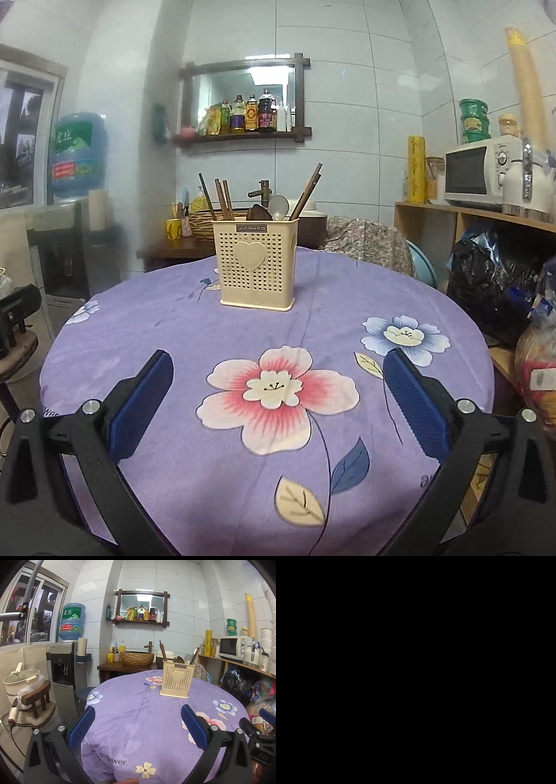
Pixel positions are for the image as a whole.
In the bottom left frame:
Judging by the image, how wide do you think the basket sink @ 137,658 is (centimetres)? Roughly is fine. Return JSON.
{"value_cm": 14}

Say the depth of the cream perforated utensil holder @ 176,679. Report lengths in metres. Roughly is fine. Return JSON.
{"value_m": 0.43}

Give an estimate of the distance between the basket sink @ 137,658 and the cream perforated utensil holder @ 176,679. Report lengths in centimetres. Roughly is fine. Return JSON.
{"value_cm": 64}

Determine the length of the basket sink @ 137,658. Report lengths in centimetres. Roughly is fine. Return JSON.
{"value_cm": 34}

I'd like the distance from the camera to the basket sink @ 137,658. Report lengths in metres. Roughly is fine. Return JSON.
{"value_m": 1.02}

